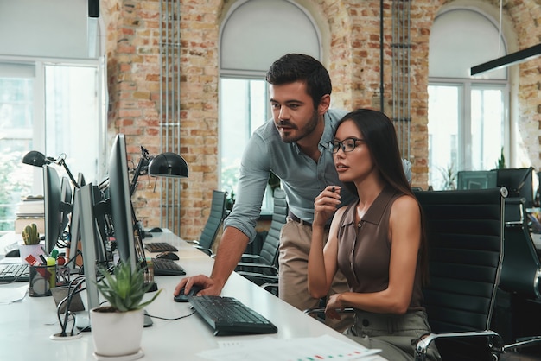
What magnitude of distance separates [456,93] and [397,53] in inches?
54.0

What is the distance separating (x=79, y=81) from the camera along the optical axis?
6340 mm

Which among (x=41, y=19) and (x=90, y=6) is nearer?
(x=90, y=6)

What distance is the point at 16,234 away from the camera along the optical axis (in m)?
4.52

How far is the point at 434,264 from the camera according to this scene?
216cm

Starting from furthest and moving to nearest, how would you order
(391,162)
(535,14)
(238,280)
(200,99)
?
(535,14), (200,99), (238,280), (391,162)

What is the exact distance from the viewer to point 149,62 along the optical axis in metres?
5.70

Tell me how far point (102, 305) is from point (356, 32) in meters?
5.41

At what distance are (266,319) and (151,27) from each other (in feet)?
15.0

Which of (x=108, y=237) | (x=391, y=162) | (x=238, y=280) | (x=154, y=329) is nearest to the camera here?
(x=154, y=329)

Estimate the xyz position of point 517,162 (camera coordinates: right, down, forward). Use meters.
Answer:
(2.97, -0.21, 7.48)

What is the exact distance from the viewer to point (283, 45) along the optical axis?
22.0 ft

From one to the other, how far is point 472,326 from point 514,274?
5.64 feet

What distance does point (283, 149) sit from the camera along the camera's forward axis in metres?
2.52

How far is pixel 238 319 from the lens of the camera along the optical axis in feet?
5.13

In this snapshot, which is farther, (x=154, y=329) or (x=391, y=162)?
(x=391, y=162)

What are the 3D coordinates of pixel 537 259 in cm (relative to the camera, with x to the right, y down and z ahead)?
(148, 44, 343)

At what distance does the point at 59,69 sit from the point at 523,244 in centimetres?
477

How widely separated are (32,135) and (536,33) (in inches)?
223

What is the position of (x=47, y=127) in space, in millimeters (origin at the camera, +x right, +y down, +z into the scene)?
(-2233, -531, 6207)

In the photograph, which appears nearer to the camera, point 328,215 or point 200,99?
point 328,215

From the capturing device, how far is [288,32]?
265 inches

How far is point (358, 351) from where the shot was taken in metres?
1.33
